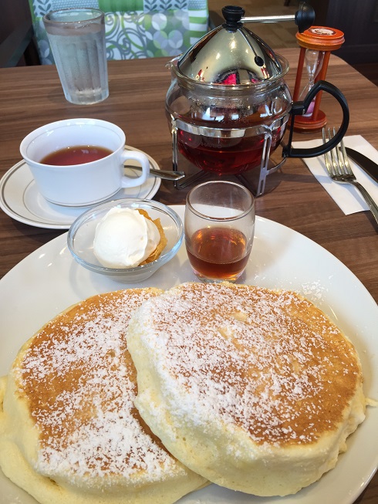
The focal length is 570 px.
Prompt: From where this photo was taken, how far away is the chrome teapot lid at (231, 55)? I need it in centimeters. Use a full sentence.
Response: The z-distance from the camera to the chrome teapot lid at (231, 55) is 49.7 cm.

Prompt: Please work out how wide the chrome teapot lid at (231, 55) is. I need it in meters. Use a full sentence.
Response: The real width of the chrome teapot lid at (231, 55) is roughly 0.092 m.

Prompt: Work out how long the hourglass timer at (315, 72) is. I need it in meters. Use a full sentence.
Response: At its longest, the hourglass timer at (315, 72) measures roughly 0.117 m.

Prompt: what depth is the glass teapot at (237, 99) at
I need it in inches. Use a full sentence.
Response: The glass teapot at (237, 99) sits 19.5 in from the camera.

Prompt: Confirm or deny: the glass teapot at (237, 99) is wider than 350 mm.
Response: No.

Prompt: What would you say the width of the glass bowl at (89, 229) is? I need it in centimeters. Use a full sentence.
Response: The glass bowl at (89, 229) measures 7.1 cm across.

